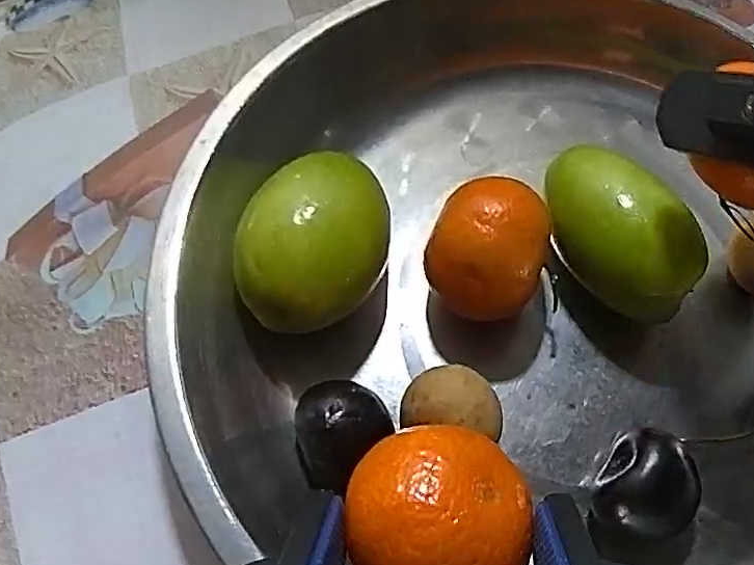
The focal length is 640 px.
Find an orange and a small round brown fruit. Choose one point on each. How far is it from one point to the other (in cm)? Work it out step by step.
Orange: at (434, 501), depth ≈ 11.2 cm
Small round brown fruit: at (452, 394), depth ≈ 14.8 cm
Difference in the image plane ≈ 1.7 cm
Depth difference = 14.8 − 11.2 = 3.6 cm
Distance = √(difference in the image plane² + depth difference²) = √(1.7² + 3.6²) = 4.0 cm
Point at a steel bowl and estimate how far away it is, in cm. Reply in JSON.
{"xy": [447, 79], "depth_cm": 20.3}
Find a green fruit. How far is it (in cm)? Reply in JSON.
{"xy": [625, 234], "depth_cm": 15.6}
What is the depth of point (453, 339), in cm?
17.6
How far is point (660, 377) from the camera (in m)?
0.176
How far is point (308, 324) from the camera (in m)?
0.156
